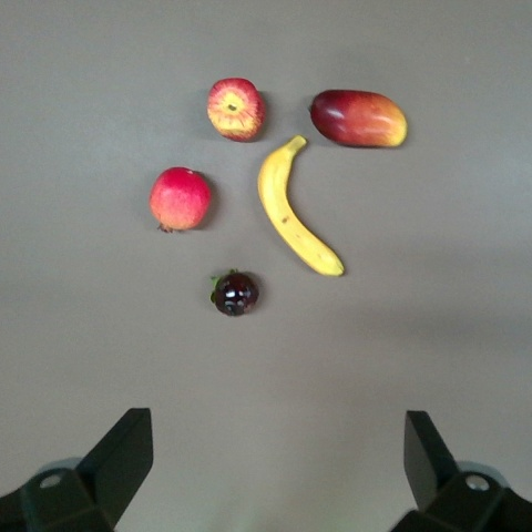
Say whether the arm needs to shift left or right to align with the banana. left
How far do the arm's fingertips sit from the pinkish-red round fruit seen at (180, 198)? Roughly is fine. 42 cm
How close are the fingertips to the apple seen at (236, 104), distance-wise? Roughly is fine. 44 cm
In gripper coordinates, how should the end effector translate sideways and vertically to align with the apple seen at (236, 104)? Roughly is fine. 7 cm left, then 23 cm up
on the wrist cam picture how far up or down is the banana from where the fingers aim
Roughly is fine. 16 cm up
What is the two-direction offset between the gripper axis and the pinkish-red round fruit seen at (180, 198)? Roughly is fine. 14 cm left, then 12 cm up
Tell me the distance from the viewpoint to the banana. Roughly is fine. 55 cm
